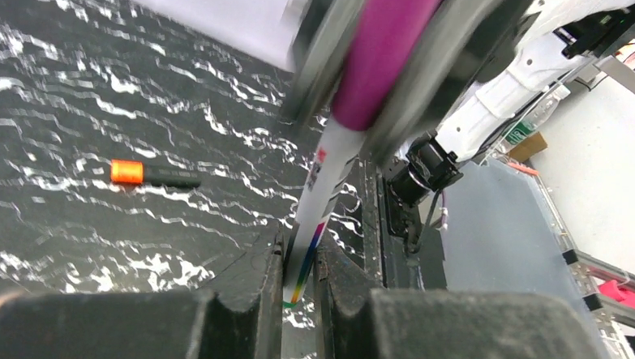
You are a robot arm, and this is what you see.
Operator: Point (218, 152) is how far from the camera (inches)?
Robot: Approx. 20.4 in
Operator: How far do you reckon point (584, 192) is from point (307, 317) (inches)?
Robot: Approx. 98.8 in
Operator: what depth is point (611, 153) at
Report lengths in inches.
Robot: Approx. 87.1 in
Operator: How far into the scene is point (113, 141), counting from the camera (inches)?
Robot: Approx. 17.5 in
